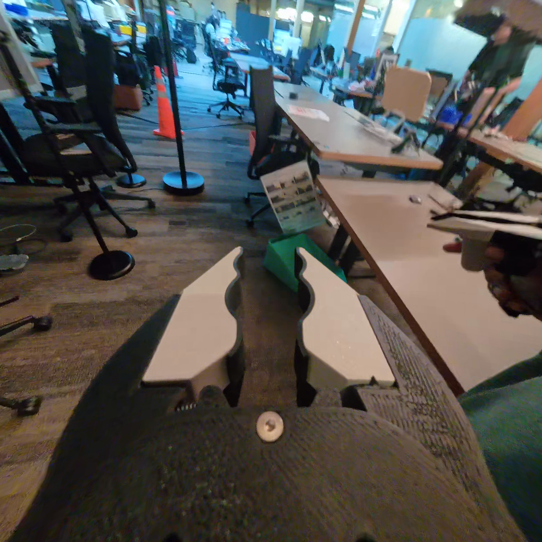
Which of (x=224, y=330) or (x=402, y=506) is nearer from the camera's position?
(x=402, y=506)

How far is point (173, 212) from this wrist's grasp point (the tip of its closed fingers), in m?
2.02

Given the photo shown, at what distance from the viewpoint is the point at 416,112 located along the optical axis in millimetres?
1368

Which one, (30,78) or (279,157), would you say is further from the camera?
(279,157)

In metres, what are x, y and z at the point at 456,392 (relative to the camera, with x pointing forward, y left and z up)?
(0.500, -0.408, -0.268)

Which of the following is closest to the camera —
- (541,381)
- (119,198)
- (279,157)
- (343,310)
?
(343,310)

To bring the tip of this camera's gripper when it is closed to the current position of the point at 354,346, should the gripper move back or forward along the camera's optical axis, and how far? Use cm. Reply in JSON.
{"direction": "back", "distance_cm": 8.0}

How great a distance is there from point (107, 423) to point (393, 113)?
2.00 m

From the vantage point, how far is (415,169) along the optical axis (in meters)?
2.65

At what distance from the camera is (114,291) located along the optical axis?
132.0 cm

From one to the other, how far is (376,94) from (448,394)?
4627mm

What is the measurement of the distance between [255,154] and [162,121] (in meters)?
2.25

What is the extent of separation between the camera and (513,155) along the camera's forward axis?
182.5cm

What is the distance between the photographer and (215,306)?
8.8 centimetres

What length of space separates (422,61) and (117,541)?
7518 mm

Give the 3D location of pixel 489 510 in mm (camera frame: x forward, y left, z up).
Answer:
(42, -41, -45)

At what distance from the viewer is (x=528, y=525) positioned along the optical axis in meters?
0.18

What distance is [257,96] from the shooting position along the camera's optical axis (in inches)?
57.43

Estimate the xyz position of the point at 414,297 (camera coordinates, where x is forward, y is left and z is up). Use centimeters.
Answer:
(66.0, -41.7, -7.8)

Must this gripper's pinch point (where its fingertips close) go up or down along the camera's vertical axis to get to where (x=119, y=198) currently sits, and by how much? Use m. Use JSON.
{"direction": "up", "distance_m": 0.536}

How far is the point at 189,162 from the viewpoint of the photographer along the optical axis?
8.729 ft

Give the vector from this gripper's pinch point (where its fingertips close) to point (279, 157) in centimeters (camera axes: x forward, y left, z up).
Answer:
(140.4, -5.7, 76.4)

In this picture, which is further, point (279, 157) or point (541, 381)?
point (279, 157)

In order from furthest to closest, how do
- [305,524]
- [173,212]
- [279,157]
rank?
1. [173,212]
2. [279,157]
3. [305,524]

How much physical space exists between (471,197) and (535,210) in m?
0.69

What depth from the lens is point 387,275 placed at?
2.331 ft

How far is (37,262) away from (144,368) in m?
1.92
